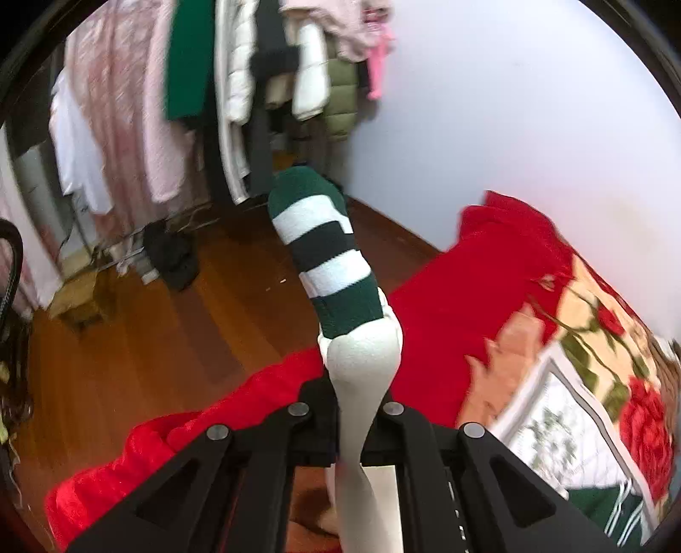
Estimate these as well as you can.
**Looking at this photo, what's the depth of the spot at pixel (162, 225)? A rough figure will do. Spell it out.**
One hundred eleven centimetres

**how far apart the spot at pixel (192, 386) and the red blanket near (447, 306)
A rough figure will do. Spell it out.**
Eighty-one centimetres

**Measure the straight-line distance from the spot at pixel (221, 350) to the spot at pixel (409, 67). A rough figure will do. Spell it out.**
One hundred forty-nine centimetres

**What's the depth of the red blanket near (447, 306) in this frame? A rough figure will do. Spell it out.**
Forty-five centimetres

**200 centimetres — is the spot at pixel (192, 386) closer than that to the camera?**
Yes

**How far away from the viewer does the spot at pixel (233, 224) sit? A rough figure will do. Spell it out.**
One hundred thirty-nine centimetres

